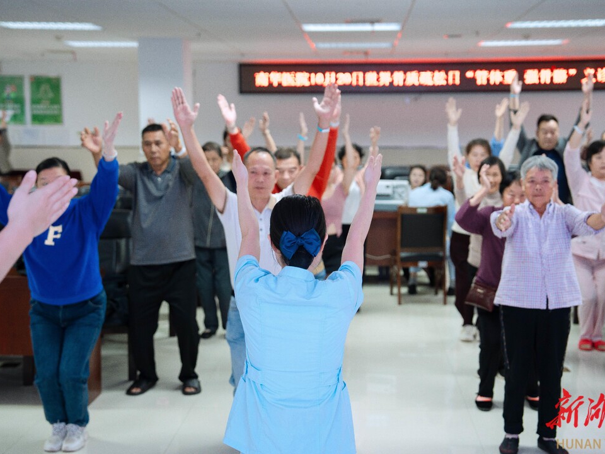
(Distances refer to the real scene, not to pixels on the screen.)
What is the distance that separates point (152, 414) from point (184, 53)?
20.9 ft

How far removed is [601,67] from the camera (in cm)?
1001

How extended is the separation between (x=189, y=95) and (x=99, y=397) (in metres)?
6.00

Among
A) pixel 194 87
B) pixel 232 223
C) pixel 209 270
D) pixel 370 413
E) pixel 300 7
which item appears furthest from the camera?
pixel 194 87

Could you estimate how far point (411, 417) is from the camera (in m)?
3.60

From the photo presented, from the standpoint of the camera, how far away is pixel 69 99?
12.1 meters

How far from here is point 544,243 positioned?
2962 mm

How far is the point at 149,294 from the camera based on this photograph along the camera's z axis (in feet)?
13.2

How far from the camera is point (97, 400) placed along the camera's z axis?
3.93 meters

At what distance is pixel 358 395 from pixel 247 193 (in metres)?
2.32

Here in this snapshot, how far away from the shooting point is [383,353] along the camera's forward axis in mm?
4901

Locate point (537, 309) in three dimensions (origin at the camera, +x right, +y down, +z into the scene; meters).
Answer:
(1.08, 0.38, 2.95)

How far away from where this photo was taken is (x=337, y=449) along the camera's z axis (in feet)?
5.78

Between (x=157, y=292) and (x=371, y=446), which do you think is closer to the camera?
(x=371, y=446)

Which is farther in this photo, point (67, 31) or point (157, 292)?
point (67, 31)

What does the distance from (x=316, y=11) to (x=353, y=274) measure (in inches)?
220

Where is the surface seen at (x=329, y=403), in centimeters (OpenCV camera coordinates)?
(7, 48, 175)

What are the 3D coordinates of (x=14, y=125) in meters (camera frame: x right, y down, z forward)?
(-5.33, -1.88, 12.11)

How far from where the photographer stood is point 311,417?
1720mm

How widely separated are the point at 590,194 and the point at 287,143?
7493 mm

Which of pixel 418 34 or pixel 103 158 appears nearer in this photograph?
pixel 103 158

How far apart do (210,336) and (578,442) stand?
302 cm

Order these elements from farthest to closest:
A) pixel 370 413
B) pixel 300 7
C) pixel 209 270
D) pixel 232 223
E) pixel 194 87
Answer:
pixel 194 87, pixel 300 7, pixel 209 270, pixel 370 413, pixel 232 223
